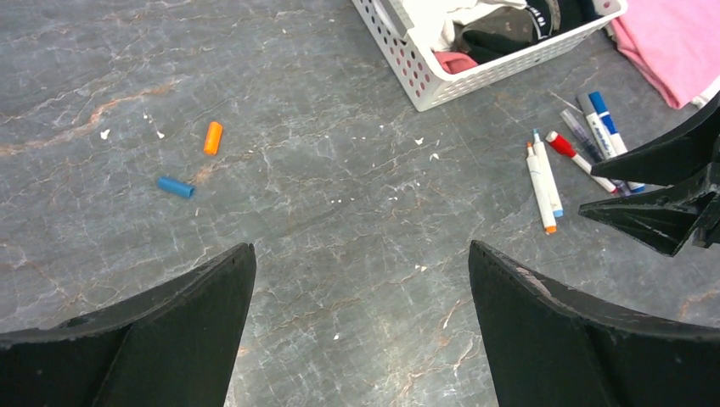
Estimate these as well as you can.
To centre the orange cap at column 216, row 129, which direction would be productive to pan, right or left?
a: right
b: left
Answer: b
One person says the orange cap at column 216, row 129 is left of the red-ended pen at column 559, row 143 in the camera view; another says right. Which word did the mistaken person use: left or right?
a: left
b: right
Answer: b
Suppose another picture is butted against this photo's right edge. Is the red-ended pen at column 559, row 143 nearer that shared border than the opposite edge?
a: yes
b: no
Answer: a
